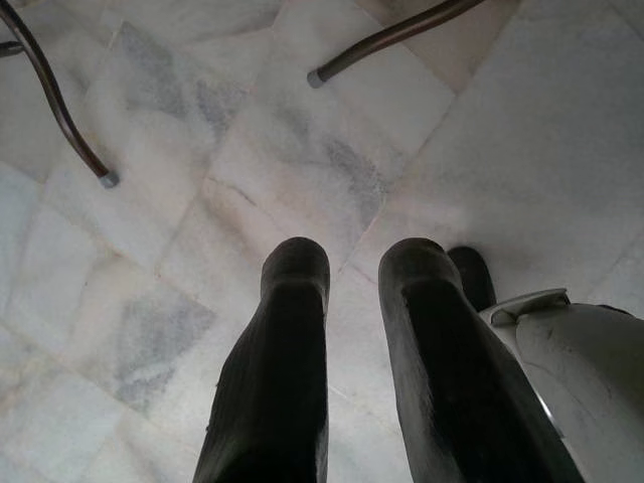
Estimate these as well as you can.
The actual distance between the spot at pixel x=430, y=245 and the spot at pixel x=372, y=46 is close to 20.7 inches.
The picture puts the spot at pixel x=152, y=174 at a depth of 26.7 inches.
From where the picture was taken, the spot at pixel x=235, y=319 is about 26.0 inches away.
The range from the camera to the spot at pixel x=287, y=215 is 25.0 inches.
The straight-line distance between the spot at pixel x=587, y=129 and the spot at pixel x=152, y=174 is 26.0 inches.
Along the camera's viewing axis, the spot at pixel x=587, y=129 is 22.1 inches out.
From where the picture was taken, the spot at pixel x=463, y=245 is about 23.0 inches away.
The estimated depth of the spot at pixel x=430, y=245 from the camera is 3.7 inches.
